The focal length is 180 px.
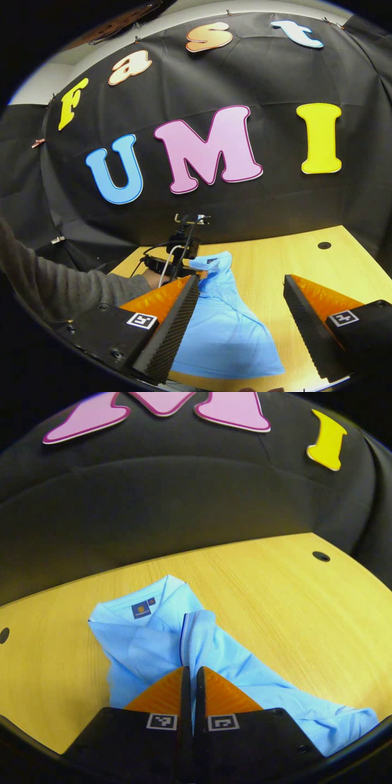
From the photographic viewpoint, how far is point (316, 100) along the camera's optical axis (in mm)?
426

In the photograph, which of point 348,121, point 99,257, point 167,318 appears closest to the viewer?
point 167,318

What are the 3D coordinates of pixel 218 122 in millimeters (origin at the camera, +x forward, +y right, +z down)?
(565, 67, -293)

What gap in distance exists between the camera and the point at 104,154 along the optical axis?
0.726 metres

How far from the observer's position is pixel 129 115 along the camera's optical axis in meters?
0.631

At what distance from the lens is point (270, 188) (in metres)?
0.620

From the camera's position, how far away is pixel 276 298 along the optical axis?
39.2cm

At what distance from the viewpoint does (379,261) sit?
44.8 centimetres

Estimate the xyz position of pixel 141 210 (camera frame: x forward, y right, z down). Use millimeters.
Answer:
(811, -267, 75)

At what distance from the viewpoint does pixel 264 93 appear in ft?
1.569

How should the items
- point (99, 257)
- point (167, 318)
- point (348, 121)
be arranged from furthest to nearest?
1. point (99, 257)
2. point (348, 121)
3. point (167, 318)

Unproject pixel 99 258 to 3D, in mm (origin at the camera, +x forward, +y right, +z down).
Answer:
(948, -661, 437)

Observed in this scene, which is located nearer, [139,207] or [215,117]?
[215,117]

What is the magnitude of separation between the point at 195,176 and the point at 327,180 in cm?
53.0

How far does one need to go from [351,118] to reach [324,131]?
0.505ft

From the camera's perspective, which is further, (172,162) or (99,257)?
(99,257)

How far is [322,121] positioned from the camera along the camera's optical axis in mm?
451

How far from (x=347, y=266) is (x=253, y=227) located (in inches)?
17.33

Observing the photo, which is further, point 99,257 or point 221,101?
point 99,257

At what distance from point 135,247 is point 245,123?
91.6cm

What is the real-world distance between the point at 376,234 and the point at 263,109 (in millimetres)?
894

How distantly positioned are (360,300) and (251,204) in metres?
0.571

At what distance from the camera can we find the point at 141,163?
70.5cm
